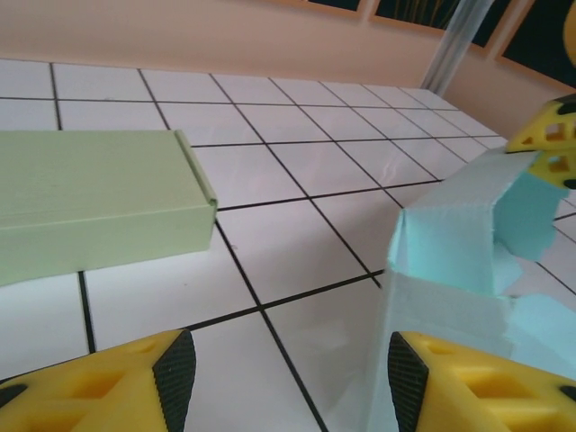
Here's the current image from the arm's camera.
Estimate the left/right move needed to align the gripper with the green box at x=91, y=199. [centimeters]
12.2 cm left
What's the approach distance from the fingertips to the green box at x=91, y=199? [centimeters]
13.0 cm
